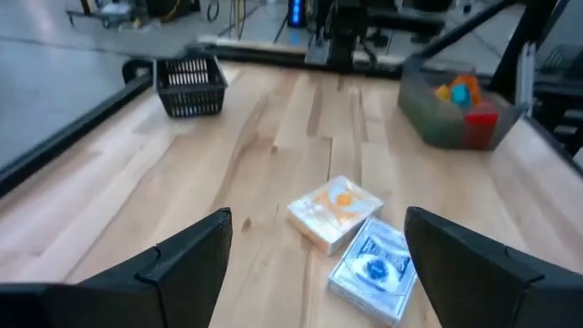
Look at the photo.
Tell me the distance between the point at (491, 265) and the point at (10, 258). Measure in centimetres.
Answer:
37.9
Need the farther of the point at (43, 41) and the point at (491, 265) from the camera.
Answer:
point at (43, 41)
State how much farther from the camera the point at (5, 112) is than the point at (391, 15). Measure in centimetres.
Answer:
109.1
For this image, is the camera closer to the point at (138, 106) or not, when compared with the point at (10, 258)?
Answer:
No.
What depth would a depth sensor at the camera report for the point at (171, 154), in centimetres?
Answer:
41.7
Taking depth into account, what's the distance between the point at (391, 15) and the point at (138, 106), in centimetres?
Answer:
87.0
